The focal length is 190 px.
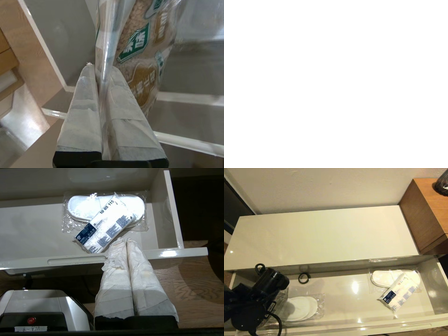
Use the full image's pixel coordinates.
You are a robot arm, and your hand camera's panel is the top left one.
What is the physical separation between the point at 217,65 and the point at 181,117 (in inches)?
3.96

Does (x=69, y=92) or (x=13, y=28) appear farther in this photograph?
(x=13, y=28)

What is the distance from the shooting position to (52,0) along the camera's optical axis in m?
0.36

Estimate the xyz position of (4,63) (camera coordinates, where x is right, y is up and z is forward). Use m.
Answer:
(-0.921, 0.176, 1.516)

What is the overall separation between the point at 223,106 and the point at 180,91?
4.9cm

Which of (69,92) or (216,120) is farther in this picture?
(69,92)

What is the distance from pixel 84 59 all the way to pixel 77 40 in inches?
1.90

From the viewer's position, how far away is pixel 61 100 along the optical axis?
1.255 ft

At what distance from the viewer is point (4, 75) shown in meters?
1.59

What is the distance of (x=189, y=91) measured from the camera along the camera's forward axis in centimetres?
26.5

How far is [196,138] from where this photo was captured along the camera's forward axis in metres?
0.22

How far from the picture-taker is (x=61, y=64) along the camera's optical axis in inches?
14.91

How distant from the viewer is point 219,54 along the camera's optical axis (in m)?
0.31

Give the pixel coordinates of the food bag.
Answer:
(144, 40)

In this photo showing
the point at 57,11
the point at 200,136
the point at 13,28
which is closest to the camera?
the point at 200,136

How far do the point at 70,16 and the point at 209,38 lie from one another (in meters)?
0.26

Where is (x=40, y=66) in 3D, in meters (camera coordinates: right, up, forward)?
(-0.575, 0.143, 1.463)

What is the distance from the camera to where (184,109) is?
0.26 m
